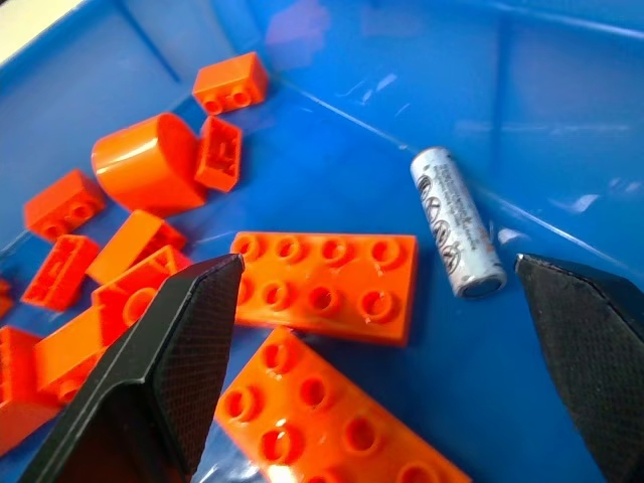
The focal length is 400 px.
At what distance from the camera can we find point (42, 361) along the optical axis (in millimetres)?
137

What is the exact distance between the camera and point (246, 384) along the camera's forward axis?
109 mm

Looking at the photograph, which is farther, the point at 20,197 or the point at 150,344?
the point at 20,197

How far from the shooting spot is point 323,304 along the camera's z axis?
0.12m

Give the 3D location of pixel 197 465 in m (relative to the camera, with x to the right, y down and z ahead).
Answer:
(-0.021, 0.039, 0.068)

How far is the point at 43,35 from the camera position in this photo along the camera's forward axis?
0.585 feet

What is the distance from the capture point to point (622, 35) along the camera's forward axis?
0.07 metres

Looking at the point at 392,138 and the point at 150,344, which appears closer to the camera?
the point at 150,344

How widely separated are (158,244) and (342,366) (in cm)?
8.9

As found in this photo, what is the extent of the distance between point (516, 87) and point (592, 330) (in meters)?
0.06

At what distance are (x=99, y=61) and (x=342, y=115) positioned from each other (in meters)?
0.12

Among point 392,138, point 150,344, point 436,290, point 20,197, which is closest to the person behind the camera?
point 150,344

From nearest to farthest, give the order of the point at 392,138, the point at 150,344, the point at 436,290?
the point at 150,344 → the point at 436,290 → the point at 392,138

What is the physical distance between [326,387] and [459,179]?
0.07 m

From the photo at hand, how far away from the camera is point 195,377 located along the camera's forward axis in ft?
0.23

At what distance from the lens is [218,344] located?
0.08 meters

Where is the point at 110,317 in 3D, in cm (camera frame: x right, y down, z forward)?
(-7.0, 2.6, 13.3)

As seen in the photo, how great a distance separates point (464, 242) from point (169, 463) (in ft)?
0.29

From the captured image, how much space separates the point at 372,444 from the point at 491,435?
28 millimetres

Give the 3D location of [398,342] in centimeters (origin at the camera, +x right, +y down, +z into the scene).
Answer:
(2.2, 2.8, 10.8)

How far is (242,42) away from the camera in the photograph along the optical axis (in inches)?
7.96

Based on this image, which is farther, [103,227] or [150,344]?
[103,227]

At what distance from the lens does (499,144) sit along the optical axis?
0.363ft
